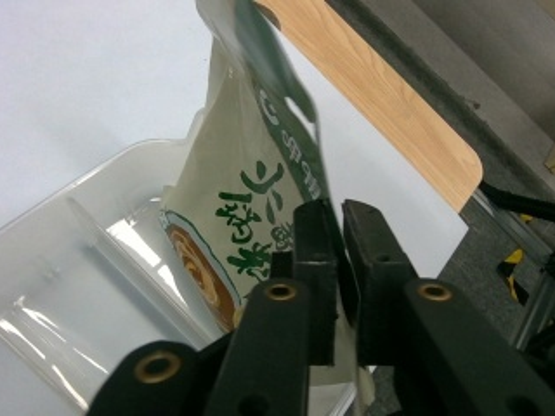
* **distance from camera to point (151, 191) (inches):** 9.2
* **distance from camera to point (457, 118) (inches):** 47.4
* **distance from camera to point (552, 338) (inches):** 37.9
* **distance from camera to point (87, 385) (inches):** 7.7
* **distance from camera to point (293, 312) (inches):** 2.5
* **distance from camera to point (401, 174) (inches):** 11.7
